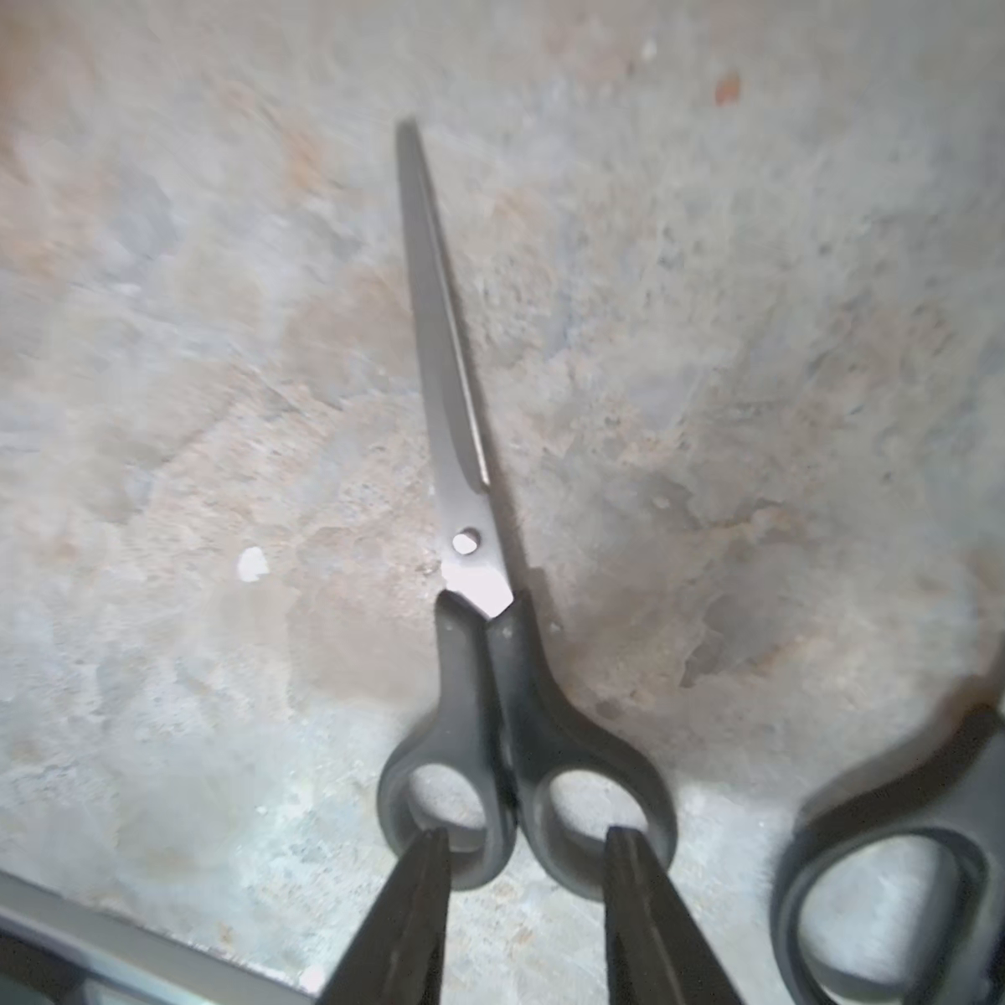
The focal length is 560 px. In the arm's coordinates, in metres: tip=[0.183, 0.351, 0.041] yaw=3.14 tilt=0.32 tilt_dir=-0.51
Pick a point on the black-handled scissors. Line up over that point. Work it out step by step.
Black-handled scissors: at (507, 730)
Going straight down, the gripper lands at: (559, 768)
Error right in the image: about -0.012 m
Error up in the image: about 0.004 m
Image right, in the arm's axes = (cos(yaw), sin(yaw)) = (cos(3.14), sin(3.14)) = (-1.000, 0.002)
Image up, in the arm's axes = (-sin(yaw), cos(yaw)) = (-0.002, -1.000)
Move = error right * image right + error up * image up = -0.012 * (-1.000, 0.002) + 0.004 * (-0.002, -1.000) = (0.012, -0.004) m
New position = tip + move = (0.183, 0.351) + (0.012, -0.004) = (0.195, 0.347) m
Distance to move = sqrt(0.012^2 + (-0.004)^2) = 0.013 m
Lined up before the move (within 0.02 m)? 0.013 < 0.02, so yes
